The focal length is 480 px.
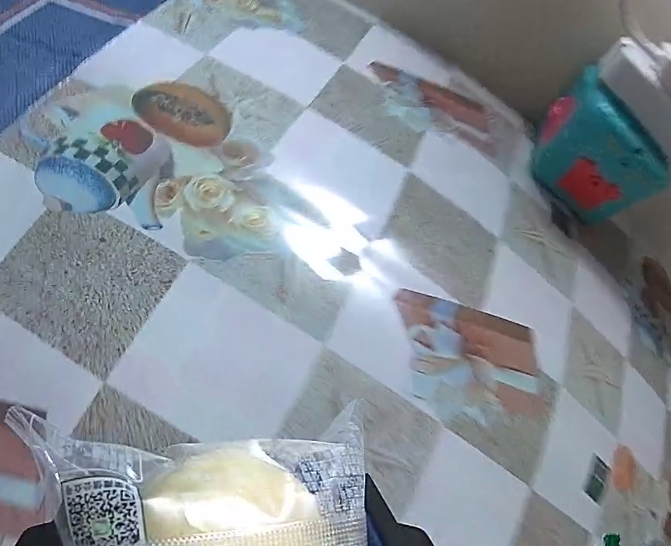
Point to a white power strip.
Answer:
(666, 113)

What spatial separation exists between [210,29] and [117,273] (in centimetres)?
17.8

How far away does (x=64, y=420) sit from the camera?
144 millimetres

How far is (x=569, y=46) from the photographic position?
0.302 meters

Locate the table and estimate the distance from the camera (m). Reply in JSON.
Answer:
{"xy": [377, 262], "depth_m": 0.228}

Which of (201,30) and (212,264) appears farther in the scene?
(201,30)

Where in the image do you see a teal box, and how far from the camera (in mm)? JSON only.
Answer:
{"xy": [595, 152], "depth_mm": 279}

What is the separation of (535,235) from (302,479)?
256 millimetres

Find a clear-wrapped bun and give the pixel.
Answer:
(223, 526)

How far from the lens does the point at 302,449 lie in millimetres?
94

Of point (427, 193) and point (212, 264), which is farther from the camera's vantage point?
point (427, 193)

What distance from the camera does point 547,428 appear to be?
23.2 centimetres

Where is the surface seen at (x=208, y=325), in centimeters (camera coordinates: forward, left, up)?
(18.2, 5.0, -2.0)

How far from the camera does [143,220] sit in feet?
0.626

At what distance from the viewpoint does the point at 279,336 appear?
0.630ft

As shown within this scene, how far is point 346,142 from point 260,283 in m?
0.105

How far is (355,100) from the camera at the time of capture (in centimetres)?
28.0

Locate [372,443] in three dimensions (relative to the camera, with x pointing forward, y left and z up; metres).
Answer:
(0.188, -0.017, -0.069)

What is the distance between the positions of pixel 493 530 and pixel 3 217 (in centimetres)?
26.2

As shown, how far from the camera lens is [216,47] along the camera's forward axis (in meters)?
0.259

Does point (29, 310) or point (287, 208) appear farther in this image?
point (287, 208)
